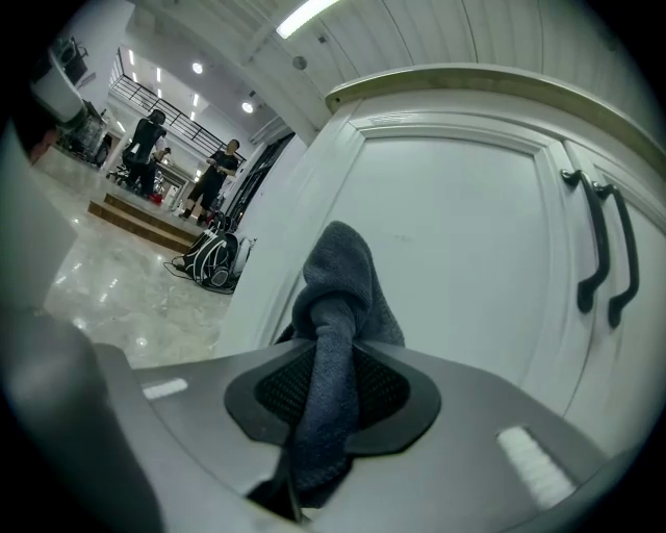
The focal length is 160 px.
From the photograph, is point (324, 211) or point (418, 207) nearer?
point (418, 207)

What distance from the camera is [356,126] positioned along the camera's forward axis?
17.0 centimetres

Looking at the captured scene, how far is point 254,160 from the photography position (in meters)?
4.96

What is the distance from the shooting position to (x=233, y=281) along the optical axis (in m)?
1.12

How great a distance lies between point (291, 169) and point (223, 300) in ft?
8.36

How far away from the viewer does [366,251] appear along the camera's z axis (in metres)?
0.11

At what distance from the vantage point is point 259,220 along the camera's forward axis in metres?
2.47

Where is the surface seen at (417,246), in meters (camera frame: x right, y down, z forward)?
(0.054, -0.011, 0.098)

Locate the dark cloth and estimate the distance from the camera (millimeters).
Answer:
(339, 271), 106 millimeters

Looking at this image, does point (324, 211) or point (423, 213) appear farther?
point (324, 211)

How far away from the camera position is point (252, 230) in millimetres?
2500

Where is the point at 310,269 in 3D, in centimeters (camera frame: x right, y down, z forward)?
(-1.9, 0.5, 10.9)

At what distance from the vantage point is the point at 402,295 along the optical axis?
0.09 meters

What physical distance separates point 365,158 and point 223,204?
6.54 meters

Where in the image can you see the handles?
(600, 238)

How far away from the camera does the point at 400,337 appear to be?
98 millimetres

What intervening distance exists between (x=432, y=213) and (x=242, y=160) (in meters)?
7.53

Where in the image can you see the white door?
(458, 260)

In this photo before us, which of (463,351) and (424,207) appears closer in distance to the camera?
(463,351)

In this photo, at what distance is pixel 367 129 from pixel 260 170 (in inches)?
221.13
